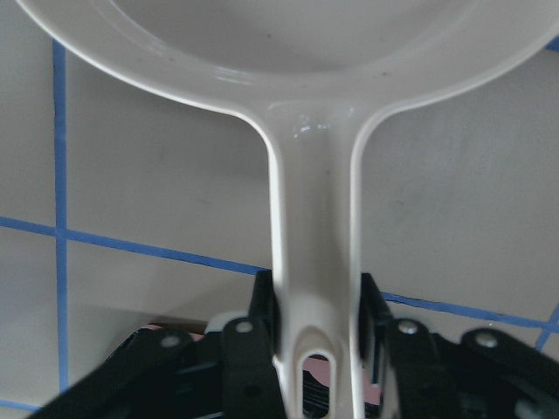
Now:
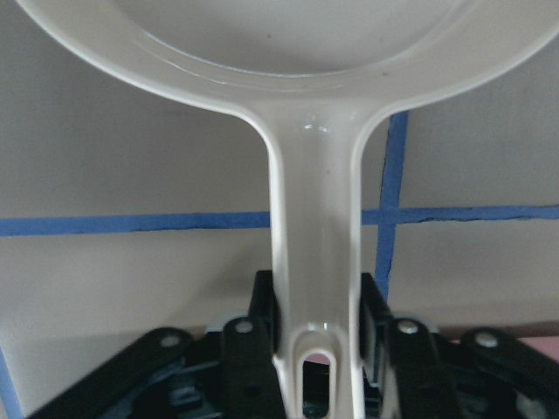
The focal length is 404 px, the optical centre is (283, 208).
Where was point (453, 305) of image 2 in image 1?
hidden
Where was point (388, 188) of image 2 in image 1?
hidden
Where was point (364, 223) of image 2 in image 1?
hidden
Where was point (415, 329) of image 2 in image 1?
on the gripper
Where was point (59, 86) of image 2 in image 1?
[144, 194]
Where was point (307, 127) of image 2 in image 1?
moved
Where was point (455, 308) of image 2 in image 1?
hidden
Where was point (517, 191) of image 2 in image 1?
[403, 307]
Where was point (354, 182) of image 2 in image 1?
moved
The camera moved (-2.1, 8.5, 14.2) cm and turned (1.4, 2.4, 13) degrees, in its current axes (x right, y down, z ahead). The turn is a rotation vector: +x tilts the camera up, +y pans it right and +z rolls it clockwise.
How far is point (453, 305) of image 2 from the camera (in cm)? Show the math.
In image 1: hidden, so can't triangulate
Estimated depth: about 25.0 cm
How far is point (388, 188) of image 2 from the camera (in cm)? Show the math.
In image 1: hidden, so can't triangulate
Estimated depth: about 22.7 cm
